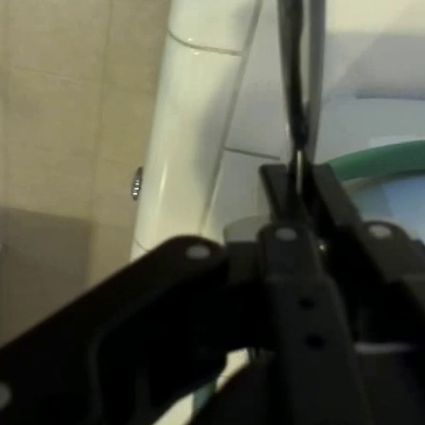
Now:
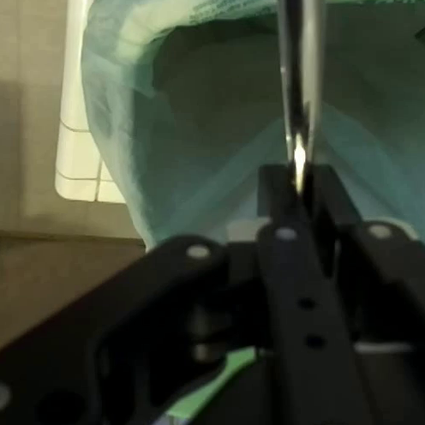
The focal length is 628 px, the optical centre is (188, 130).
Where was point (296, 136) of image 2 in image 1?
moved
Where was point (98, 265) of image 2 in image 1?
hidden
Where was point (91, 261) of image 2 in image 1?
hidden
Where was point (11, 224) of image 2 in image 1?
hidden
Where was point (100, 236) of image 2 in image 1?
hidden
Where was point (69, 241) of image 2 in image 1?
hidden
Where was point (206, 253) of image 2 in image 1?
on the gripper
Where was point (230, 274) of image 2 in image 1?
on the gripper
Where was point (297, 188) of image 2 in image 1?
on the gripper
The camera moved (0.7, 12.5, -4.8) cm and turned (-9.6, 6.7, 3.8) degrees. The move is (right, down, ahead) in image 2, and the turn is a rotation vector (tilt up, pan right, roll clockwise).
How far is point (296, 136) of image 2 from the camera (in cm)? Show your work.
In image 1: it moved, so can't triangulate
Depth by eye: about 15.9 cm
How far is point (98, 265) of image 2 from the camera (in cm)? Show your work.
In image 1: hidden, so can't triangulate
Depth by eye: about 242.6 cm
